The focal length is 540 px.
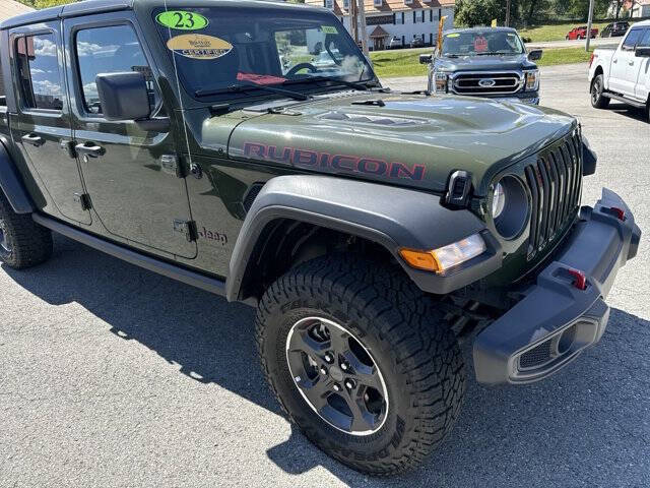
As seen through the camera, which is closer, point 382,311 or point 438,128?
point 382,311

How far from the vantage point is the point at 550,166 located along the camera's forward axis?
2.41 meters

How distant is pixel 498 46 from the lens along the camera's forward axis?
32.0 ft

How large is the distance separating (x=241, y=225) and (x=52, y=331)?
6.29 ft

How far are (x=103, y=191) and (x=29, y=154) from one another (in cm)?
106

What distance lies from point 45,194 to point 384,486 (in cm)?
327

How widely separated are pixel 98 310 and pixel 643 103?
30.9 feet

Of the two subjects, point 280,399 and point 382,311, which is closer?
point 382,311

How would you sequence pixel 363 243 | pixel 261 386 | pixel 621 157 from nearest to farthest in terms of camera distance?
pixel 363 243, pixel 261 386, pixel 621 157

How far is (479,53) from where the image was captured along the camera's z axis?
31.5ft

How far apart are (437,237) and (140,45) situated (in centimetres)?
193

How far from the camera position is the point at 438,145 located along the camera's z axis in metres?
2.08

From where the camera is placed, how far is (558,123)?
263cm

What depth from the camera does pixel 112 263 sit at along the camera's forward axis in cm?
473

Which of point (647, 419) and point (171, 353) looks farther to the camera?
point (171, 353)

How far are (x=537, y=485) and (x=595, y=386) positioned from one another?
814 mm

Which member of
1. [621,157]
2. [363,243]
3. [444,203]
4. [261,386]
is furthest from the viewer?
[621,157]

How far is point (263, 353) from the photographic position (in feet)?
8.13

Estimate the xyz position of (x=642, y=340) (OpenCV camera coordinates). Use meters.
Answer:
(1.85, 0.56, 3.13)

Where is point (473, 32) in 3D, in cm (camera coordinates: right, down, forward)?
(280, -398, 1010)

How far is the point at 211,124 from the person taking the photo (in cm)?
266

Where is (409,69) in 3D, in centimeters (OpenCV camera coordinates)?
(390, -802, 2475)

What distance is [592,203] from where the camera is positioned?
531 centimetres
